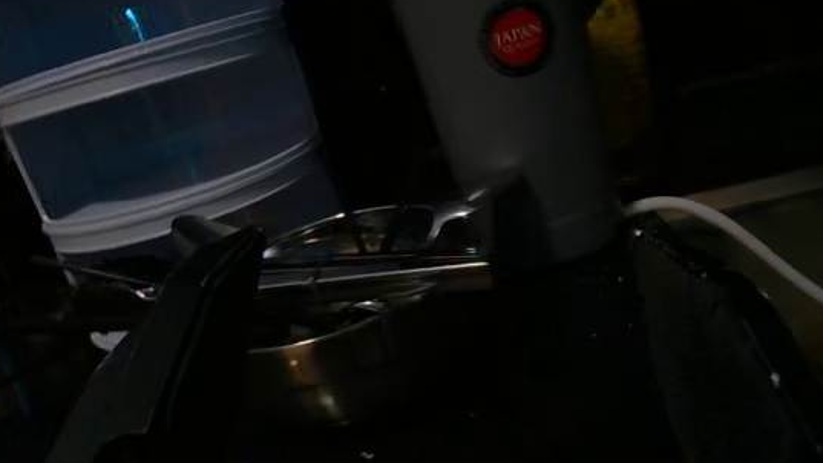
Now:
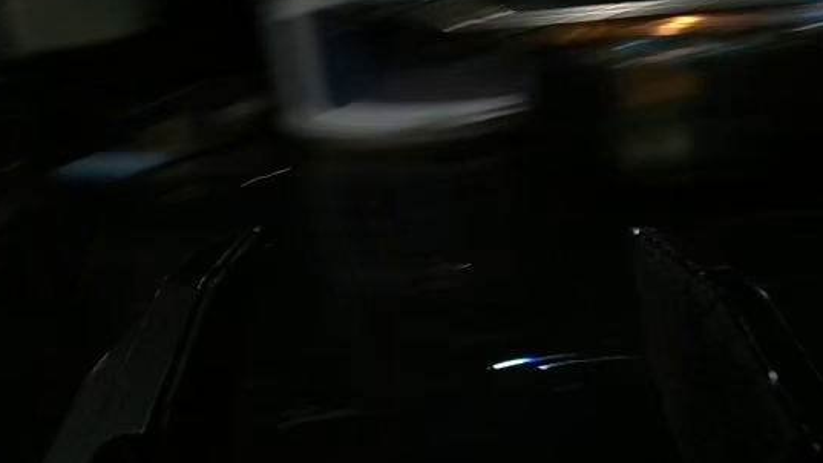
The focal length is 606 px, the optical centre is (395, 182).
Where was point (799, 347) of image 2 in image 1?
on the gripper
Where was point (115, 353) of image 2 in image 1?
on the gripper
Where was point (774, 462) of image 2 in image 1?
on the gripper
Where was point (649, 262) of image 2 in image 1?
on the gripper
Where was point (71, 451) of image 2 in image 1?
on the gripper
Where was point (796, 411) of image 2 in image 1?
on the gripper
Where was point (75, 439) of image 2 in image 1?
on the gripper
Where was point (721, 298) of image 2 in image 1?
on the gripper
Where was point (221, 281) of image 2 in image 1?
on the gripper
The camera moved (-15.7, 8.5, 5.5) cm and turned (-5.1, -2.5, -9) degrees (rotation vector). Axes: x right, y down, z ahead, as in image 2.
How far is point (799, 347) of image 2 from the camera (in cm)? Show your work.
Same point in image 1: it moves with the camera, so can't triangulate
Depth ≈ 6.9 cm
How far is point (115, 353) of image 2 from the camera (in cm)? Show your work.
Same point in image 1: it moves with the camera, so can't triangulate
Depth ≈ 7.3 cm
